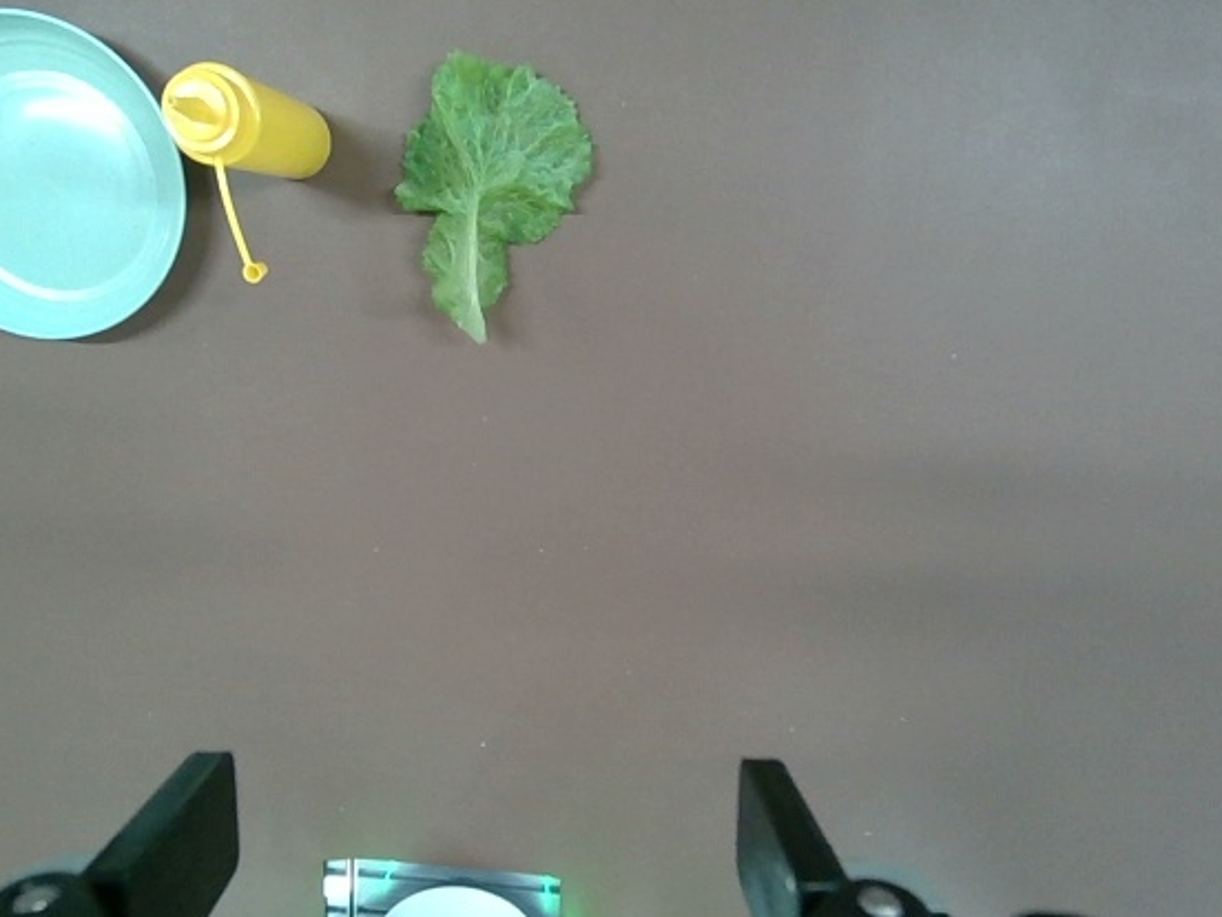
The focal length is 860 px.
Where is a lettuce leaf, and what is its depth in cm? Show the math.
Pixel: (492, 167)
Endpoints: (424, 260), (545, 81)
Size in the image = √((545 − 424)² + (260 − 81)²) = 216 px
Real size ≈ 13.5 cm
Depth = focal length × real size ÷ size in the image = 860 × 13.5 ÷ 216 = 53.8 cm
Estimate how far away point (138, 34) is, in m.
0.539
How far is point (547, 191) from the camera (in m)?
0.545
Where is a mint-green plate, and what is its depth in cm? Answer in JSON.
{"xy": [27, 171], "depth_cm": 55.8}
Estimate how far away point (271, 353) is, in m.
0.594
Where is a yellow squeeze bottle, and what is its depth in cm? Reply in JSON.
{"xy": [251, 125], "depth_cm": 42.2}
